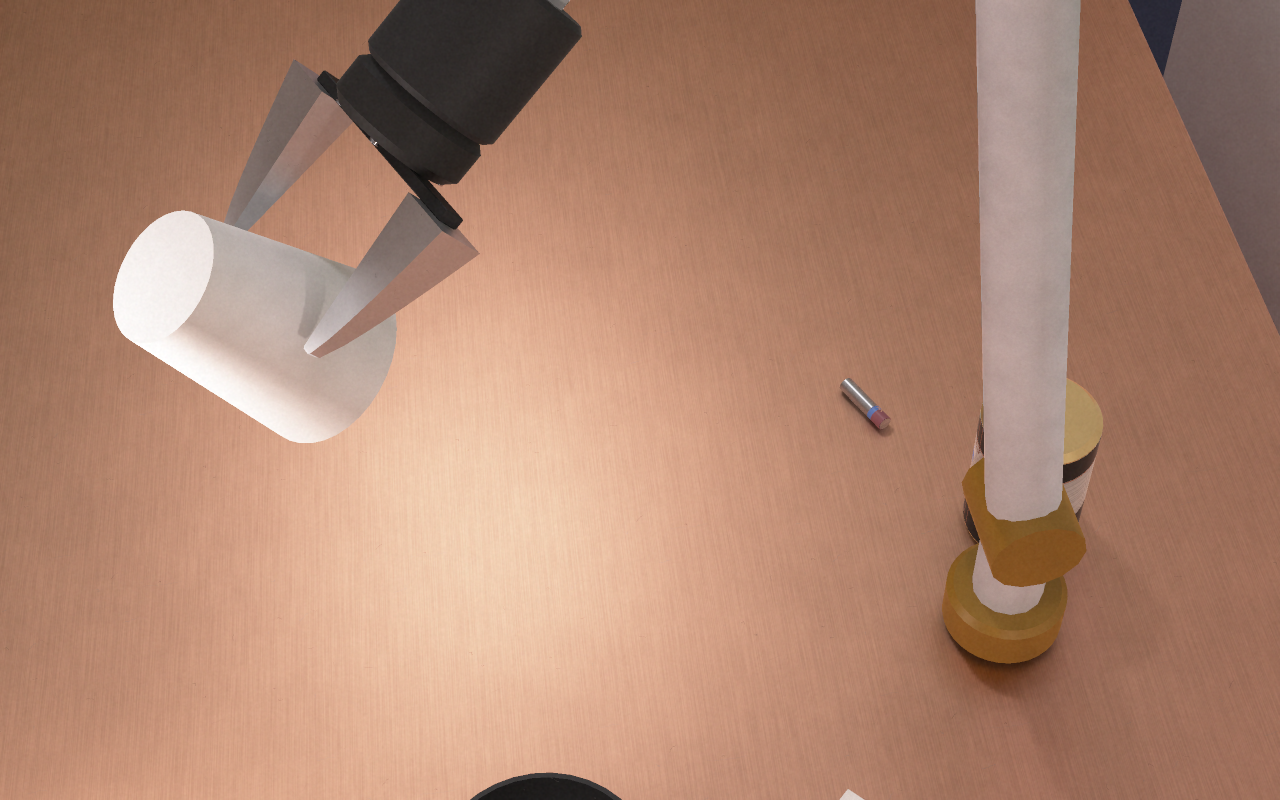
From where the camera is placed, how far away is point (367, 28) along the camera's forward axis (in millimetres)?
1549

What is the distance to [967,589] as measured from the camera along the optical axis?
1.133m

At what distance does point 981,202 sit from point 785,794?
39.9 cm

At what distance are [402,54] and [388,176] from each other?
659 mm

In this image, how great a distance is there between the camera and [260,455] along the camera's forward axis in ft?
4.134

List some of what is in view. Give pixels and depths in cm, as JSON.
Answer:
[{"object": "cup", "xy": [249, 323], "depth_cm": 79.6}]

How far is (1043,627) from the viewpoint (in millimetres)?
1116

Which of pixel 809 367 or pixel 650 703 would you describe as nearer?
pixel 650 703

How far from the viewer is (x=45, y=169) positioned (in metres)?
1.449

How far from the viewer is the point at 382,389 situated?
1295 mm

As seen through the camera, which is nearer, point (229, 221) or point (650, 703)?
point (229, 221)

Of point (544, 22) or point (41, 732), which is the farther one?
point (41, 732)

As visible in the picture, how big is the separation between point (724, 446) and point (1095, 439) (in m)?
0.260

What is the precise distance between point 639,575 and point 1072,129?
0.475 m

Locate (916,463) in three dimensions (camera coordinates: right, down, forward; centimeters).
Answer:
(18.6, 4.3, 124.0)

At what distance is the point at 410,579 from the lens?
119.1 cm

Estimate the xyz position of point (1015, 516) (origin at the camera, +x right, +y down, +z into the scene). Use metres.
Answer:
(0.213, 0.066, 1.043)

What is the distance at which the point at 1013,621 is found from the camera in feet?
3.664
